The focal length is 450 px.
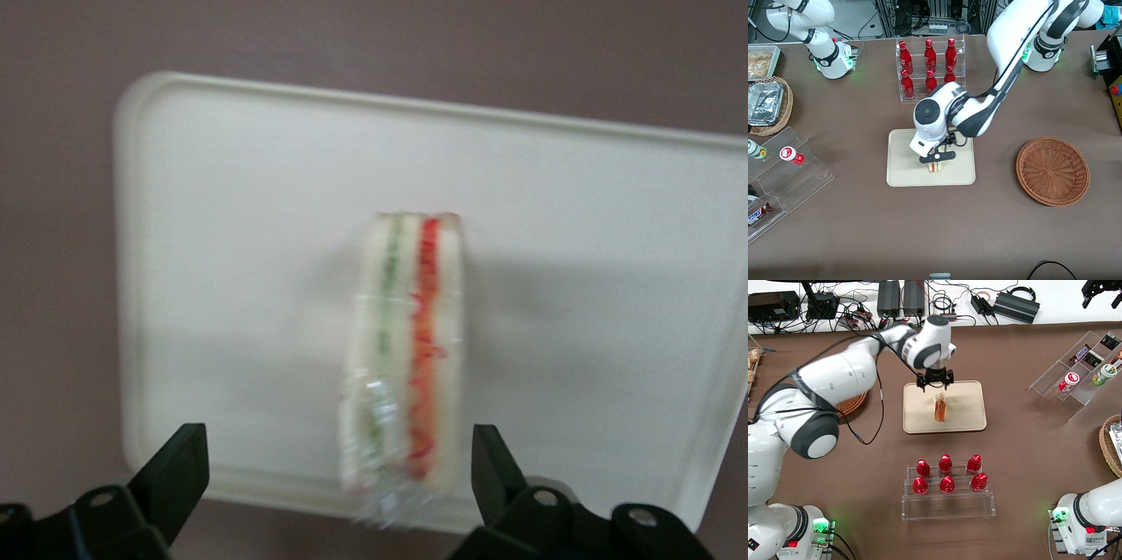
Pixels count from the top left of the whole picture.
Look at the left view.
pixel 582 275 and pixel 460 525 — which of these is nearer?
pixel 582 275

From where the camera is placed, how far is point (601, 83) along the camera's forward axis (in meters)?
0.24

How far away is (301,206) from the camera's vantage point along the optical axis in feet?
0.88

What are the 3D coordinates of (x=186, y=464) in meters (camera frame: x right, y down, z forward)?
(-0.056, 0.053, 0.133)

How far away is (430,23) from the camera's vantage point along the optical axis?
24.1cm

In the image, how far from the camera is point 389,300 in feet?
0.68

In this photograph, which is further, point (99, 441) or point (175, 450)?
point (99, 441)

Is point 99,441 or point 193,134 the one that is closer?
point 193,134

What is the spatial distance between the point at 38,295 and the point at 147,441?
122 millimetres

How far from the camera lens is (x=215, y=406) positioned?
0.30 meters

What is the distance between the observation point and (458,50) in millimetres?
242

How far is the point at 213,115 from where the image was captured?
258 millimetres

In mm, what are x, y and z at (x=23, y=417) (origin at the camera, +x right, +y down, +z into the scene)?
(-252, 94, 322)

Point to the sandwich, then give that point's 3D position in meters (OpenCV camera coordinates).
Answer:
[402,350], at (0.011, 0.029, 0.203)

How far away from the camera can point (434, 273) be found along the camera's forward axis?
21.2cm

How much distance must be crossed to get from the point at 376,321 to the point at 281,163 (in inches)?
4.61

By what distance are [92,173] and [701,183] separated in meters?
0.35

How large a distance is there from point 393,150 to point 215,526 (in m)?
0.29
